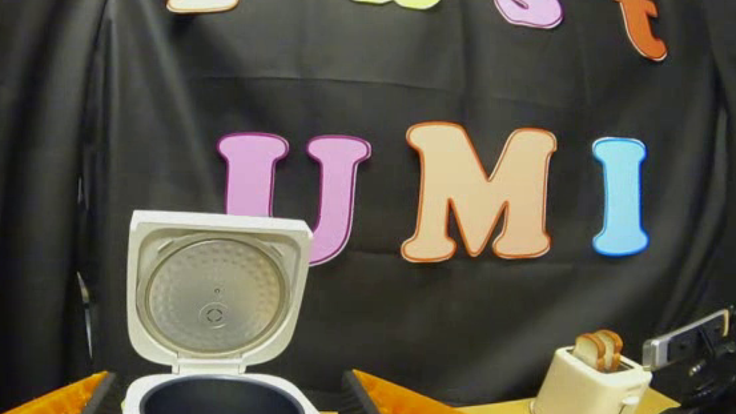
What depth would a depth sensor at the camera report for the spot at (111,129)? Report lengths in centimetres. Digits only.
72.4
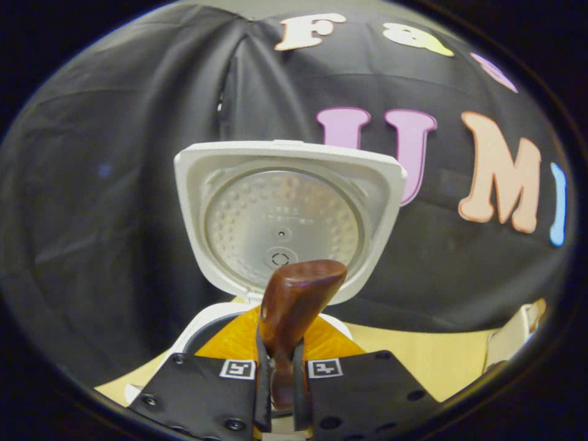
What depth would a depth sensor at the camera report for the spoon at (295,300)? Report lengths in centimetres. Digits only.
7.0
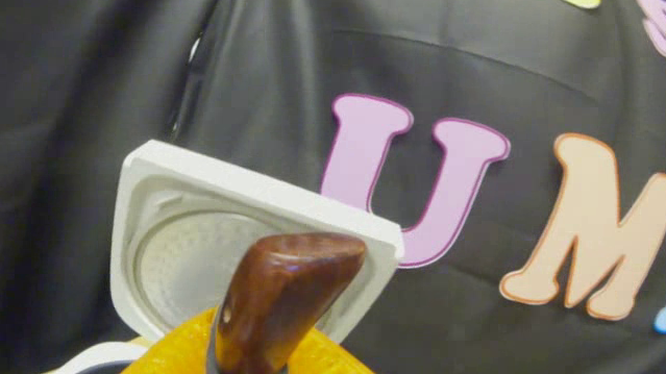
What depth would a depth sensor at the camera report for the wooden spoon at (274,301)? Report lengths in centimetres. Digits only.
7.4
